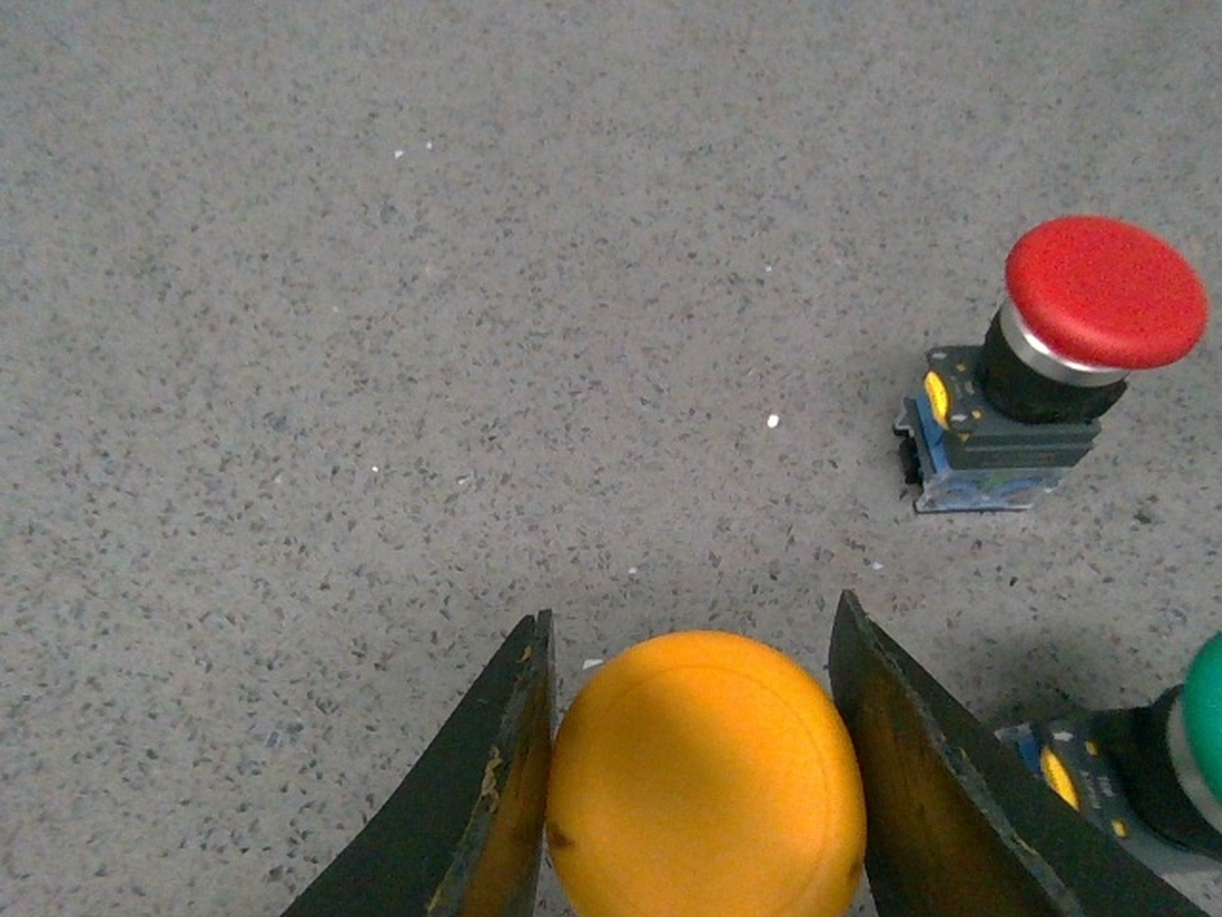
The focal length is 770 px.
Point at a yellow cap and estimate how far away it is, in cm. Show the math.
Position in the image: (707, 788)
Edge pixels: (550, 774), (858, 774)
Apparent size = 858 - 550 = 308 px
Real size ≈ 3.4 cm
Depth = focal length · real size / apparent size = 770 · 3.4 / 308 = 8.5 cm
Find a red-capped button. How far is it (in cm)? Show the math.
Position in the image: (1100, 287)
Edge pixels: (1009, 292), (1205, 292)
Apparent size = 1205 - 1009 = 196 px
Real size ≈ 3.7 cm
Depth = focal length · real size / apparent size = 770 · 3.7 / 196 = 14.5 cm
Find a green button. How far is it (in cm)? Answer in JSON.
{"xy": [1203, 686], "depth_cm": 11.4}
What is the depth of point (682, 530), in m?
0.20
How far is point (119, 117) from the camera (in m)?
0.29
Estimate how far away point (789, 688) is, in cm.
8.6
